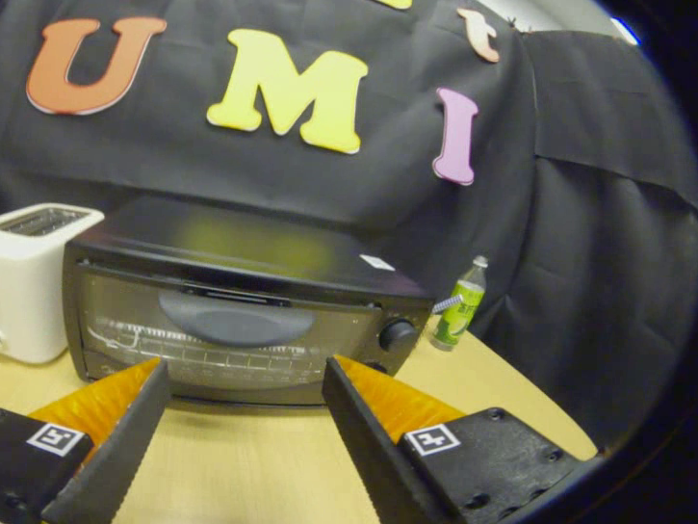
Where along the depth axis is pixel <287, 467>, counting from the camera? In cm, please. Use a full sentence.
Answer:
From the lens, pixel <287, 467> is about 22.5 centimeters away.
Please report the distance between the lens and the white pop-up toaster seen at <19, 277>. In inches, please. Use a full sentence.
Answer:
The distance from the camera to the white pop-up toaster seen at <19, 277> is 6.1 inches.
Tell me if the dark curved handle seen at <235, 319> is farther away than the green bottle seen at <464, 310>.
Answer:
no
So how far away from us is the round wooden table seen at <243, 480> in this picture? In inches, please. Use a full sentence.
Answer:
In this image, the depth of the round wooden table seen at <243, 480> is roughly 7.6 inches.
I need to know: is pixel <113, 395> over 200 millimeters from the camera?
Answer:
no
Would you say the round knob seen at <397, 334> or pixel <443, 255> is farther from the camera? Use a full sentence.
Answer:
Between the round knob seen at <397, 334> and pixel <443, 255>, the more distant from the lens is pixel <443, 255>.
